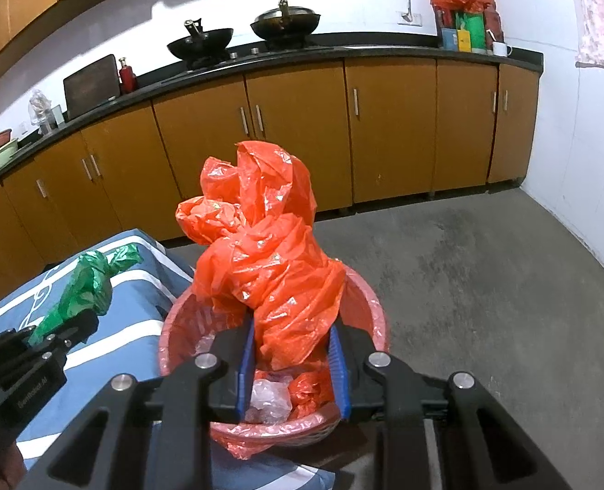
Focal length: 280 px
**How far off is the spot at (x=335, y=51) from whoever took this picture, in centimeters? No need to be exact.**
84

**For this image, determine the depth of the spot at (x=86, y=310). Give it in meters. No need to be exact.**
0.15

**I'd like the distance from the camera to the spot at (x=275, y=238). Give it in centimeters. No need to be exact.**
11

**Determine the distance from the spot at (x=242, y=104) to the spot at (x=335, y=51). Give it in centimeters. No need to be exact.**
40

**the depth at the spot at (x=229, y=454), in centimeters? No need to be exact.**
25

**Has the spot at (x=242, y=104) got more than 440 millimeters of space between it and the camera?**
Yes

